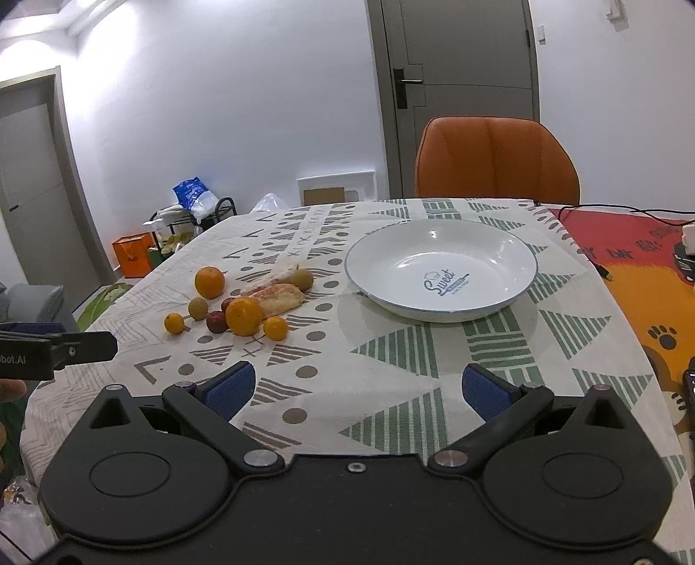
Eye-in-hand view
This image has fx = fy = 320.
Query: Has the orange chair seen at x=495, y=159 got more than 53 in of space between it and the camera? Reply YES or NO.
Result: NO
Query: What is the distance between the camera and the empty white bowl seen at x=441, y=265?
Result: Its depth is about 38 cm.
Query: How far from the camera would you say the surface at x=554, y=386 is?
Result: That's 21 cm.
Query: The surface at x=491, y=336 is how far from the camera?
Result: The camera is 27 cm from the surface at x=491, y=336.
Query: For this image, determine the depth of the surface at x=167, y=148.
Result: Maybe 182 cm.
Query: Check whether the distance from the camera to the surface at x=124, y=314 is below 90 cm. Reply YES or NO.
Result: YES
